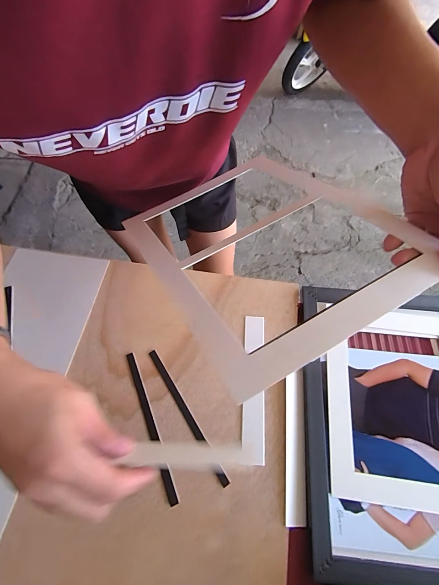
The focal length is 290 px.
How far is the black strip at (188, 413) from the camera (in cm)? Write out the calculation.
Edge pixels: (151, 350), (226, 486)
True span ≈ 18.4 cm
Span in the image = √((226 - 151)² + (486 - 350)²) = 155 px
Distance from the camera = focal length · true span / span in the image = 290 · 18.4 / 155 = 34.4 cm
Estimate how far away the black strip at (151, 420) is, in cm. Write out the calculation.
Edge pixels: (129, 352), (175, 506)
True span ≈ 18.8 cm
Span in the image = √((175 - 129)² + (506 - 352)²) = 161 px
Distance from the camera = focal length · true span / span in the image = 290 · 18.8 / 161 = 33.9 cm
